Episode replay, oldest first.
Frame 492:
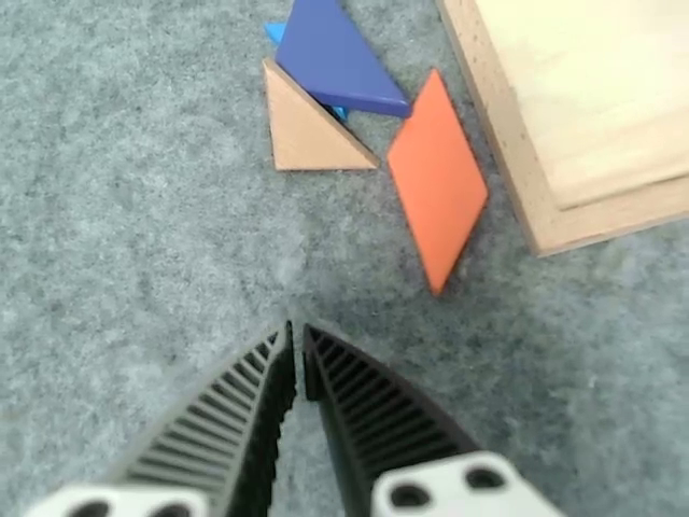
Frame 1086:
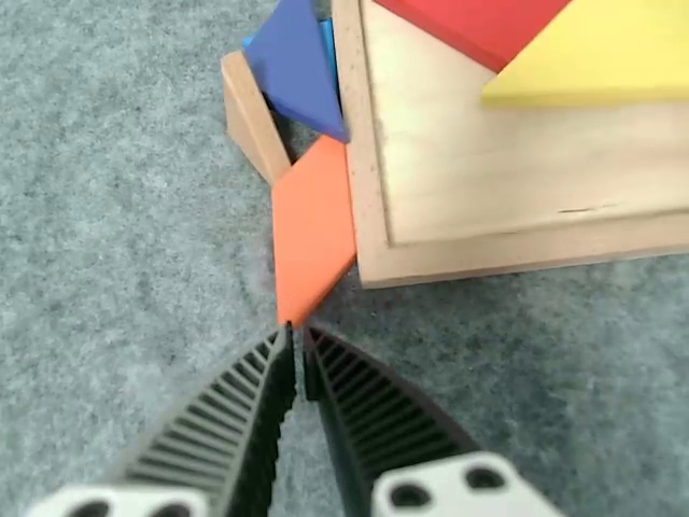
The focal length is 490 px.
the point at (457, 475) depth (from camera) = 0.072 metres.
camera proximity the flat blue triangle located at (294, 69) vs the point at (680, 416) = The point at (680, 416).
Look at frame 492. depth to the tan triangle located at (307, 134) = 0.147 metres.
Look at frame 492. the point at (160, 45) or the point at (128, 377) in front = The point at (128, 377).
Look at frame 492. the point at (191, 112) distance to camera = 0.166 metres.
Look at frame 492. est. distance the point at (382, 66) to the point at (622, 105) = 0.072 metres.
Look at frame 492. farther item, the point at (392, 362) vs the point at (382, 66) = The point at (382, 66).
